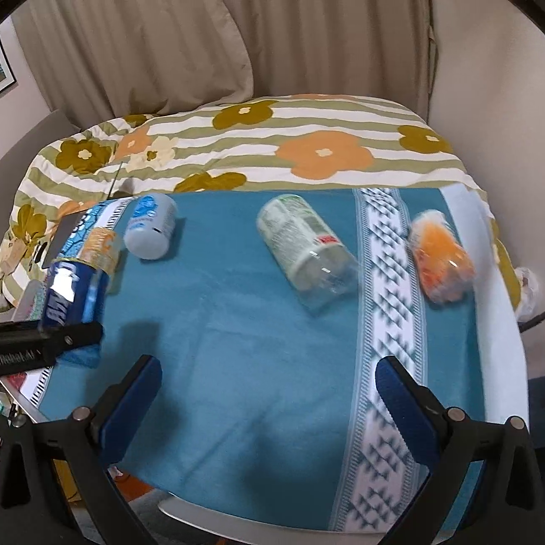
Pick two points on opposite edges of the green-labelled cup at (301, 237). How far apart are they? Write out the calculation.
Physical size ≈ 12.1 cm
Edges: (276, 196), (339, 297)
Size in pixels = √((339 − 276)² + (297 − 196)²) = 119 px
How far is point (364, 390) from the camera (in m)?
0.206
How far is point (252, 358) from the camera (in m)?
0.239
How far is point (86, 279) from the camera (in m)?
0.169
